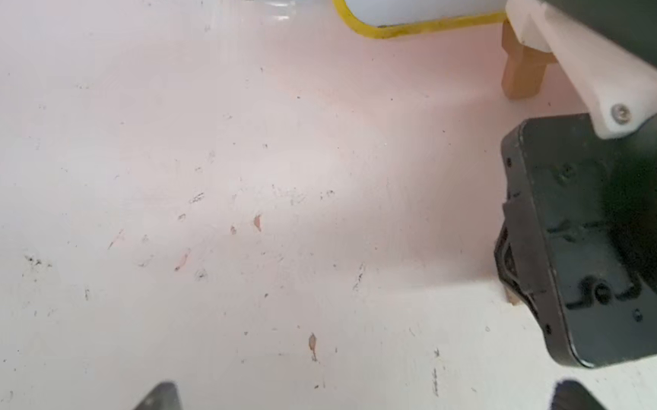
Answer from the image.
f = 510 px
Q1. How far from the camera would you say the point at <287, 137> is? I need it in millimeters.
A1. 279 mm

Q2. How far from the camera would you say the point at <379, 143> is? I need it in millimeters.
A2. 274 mm

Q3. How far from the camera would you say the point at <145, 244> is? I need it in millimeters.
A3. 262 mm

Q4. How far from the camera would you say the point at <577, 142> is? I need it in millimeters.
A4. 154 mm

